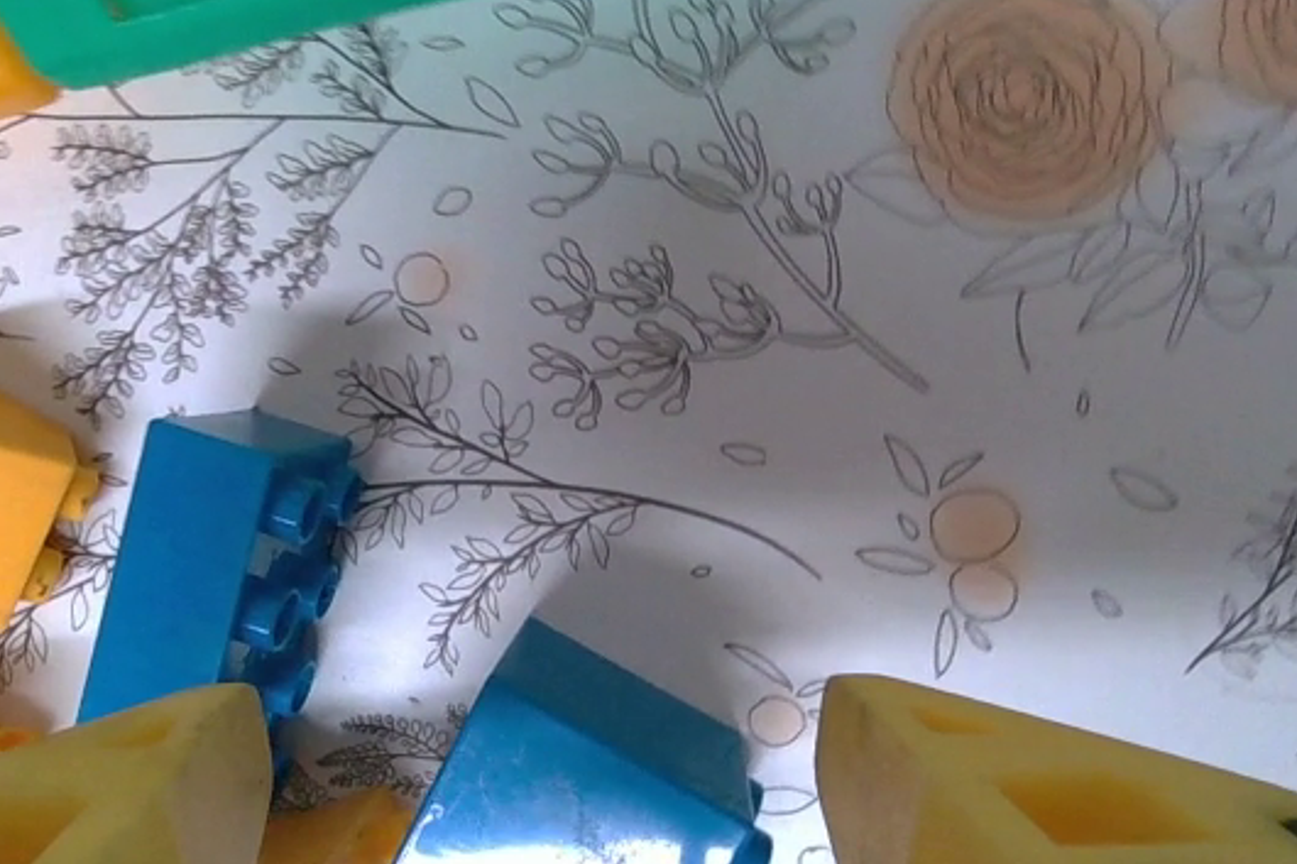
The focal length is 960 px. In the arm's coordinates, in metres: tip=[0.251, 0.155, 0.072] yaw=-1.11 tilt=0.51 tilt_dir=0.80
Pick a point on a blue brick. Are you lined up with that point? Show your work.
Blue brick: at (586, 801)
Going straight down, the gripper lands at: (609, 598)
Offset right in the picture ≈ 0.000 m
Offset up in the picture ≈ -0.019 m
Picture right, in the arm's axes = (cos(yaw), sin(yaw)) = (cos(-1.11), sin(-1.11)) = (0.445, -0.896)
Picture up, in the arm's axes = (-sin(yaw), cos(yaw)) = (0.896, 0.445)
Move = offset right · picture right + offset up · picture up = 0.000 · (0.445, -0.896) + (-0.019) · (0.896, 0.445) = (-0.017, -0.008) m
Target = tip + move = (0.251, 0.155) + (-0.017, -0.008) = (0.234, 0.147) m
Distance to move = √((-0.017)² + (-0.008)²) = 0.019 m
Lined up (within 0.02 m)? 0.019 < 0.02, so yes
